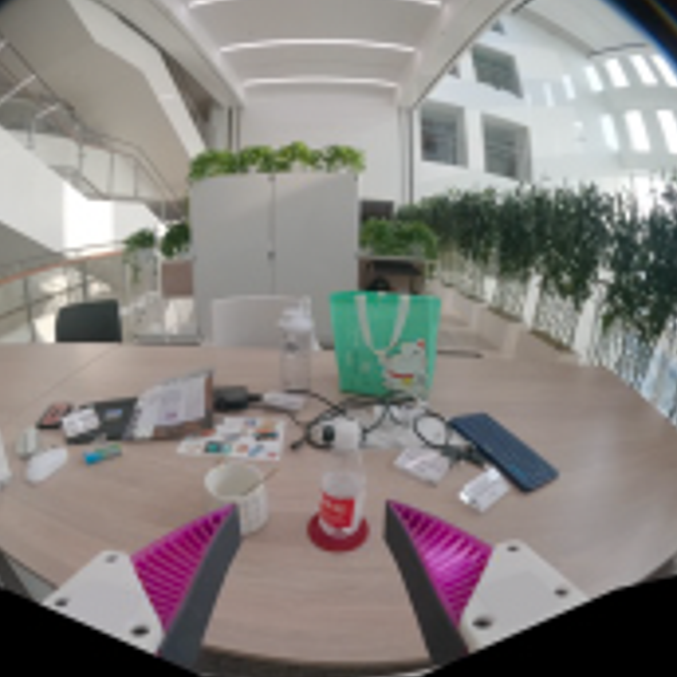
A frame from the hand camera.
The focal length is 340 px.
Do you have the green bag in sight?
=> Yes.
